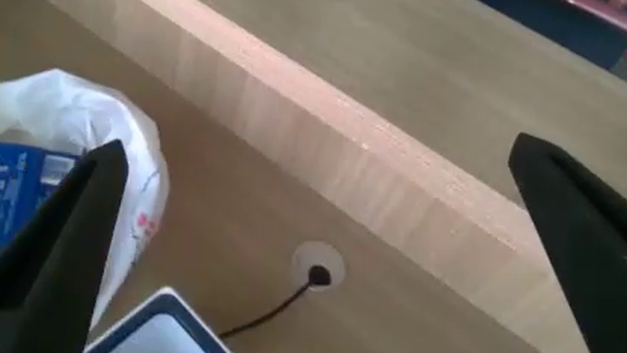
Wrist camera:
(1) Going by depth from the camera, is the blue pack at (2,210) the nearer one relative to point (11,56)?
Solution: Yes
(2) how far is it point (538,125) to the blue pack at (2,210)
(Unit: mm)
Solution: That's roughly 402 millimeters.
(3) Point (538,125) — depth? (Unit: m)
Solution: Around 0.311 meters.
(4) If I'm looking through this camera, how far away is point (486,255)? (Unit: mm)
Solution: Somewhere near 496 millimeters.
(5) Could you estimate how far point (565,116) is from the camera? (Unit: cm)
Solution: It's roughly 32.8 centimeters from the lens.
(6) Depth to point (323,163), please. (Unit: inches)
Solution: It's 21.4 inches away.
